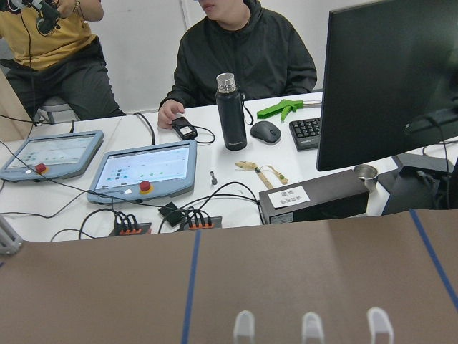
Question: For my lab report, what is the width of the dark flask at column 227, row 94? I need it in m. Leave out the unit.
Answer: 0.064

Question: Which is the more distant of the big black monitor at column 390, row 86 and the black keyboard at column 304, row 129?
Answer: black keyboard

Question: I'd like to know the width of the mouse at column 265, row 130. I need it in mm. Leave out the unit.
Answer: 64

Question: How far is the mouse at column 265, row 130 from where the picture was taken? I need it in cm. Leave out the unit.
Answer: 101.1

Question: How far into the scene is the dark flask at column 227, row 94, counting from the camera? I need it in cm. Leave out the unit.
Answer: 89.6

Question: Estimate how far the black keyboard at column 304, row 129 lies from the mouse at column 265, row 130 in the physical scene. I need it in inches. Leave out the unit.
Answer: 4.7

